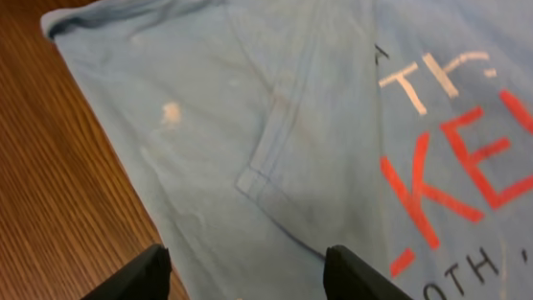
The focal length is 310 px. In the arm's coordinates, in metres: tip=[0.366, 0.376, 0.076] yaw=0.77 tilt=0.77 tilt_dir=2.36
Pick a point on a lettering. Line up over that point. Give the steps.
Lettering: pixel (497, 199)
Going straight down, the gripper lands at: (249, 259)
Offset right in the image ≈ 0.142 m
Offset up in the image ≈ 0.033 m
Image right, in the arm's axes = (cos(yaw), sin(yaw)) = (cos(0.77), sin(0.77)) = (0.718, 0.696)
Image up, in the arm's axes = (-sin(yaw), cos(yaw)) = (-0.696, 0.718)
Move = offset right · image right + offset up · image up = 0.142 · (0.718, 0.696) + 0.033 · (-0.696, 0.718) = (0.079, 0.123) m
New position = tip + move = (0.366, 0.376) + (0.079, 0.123) = (0.445, 0.499) m
Distance to move = √(0.079² + 0.123²) = 0.146 m
Lined up to begin with (within 0.02 m)? 0.146 ≥ 0.02, so no
